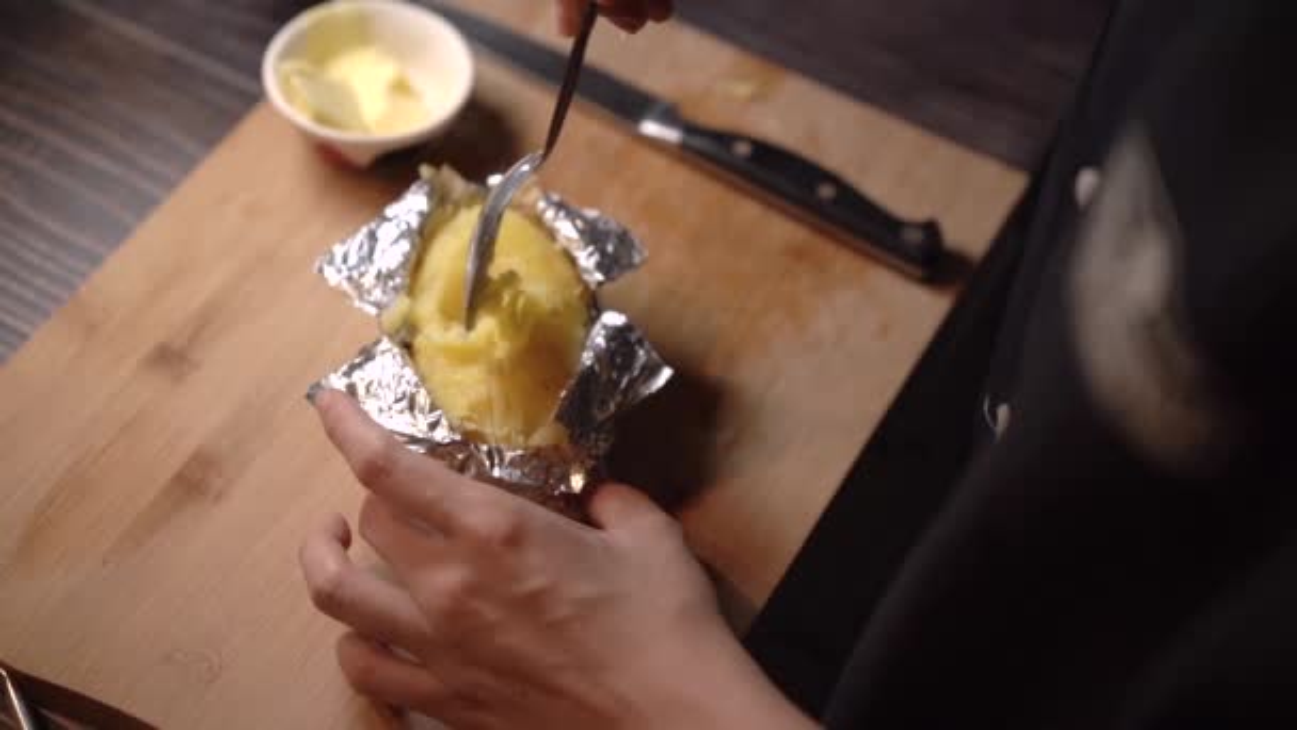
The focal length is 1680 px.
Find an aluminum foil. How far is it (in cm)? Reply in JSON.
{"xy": [414, 404], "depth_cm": 56.0}
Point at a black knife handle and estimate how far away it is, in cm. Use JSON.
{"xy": [822, 197], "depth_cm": 67.5}
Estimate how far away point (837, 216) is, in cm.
67.3
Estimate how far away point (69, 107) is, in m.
0.703
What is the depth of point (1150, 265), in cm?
42.2
